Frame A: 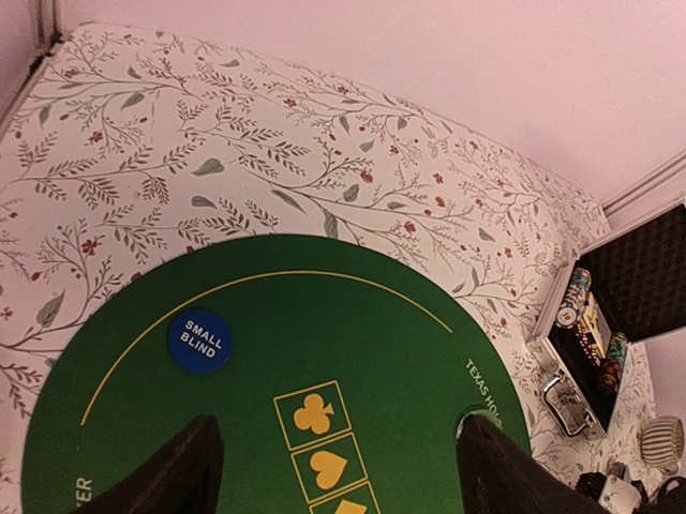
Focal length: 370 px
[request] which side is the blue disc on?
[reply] left
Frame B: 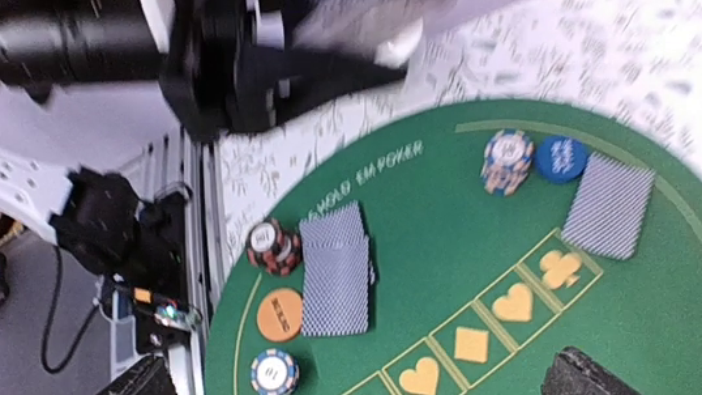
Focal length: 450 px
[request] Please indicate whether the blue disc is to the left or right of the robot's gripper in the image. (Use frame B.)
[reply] right
